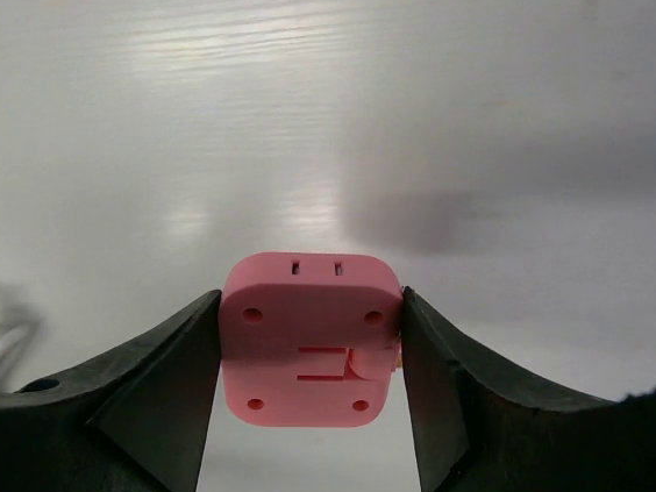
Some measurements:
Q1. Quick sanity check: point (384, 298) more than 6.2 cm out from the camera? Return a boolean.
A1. True

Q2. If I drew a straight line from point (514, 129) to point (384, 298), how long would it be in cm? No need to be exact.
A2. 10 cm.

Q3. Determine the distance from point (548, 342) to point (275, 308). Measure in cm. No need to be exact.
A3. 15 cm.

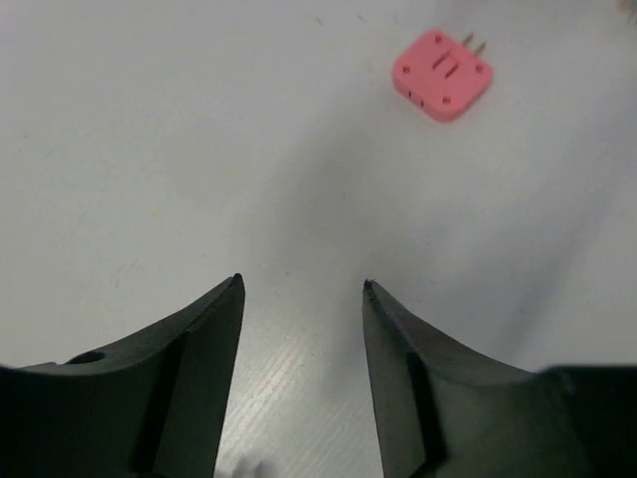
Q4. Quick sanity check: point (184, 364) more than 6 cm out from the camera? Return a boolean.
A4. True

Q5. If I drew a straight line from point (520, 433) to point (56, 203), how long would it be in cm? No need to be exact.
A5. 38 cm.

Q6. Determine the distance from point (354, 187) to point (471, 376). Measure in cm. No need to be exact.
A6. 25 cm.

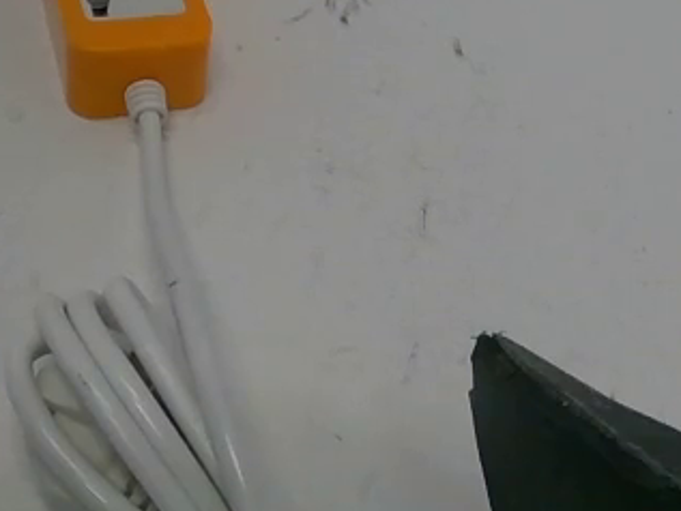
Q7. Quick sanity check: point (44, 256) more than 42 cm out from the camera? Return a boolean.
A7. False

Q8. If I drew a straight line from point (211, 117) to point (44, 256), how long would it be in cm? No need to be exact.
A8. 8 cm.

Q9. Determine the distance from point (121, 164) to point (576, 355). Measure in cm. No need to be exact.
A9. 16 cm.

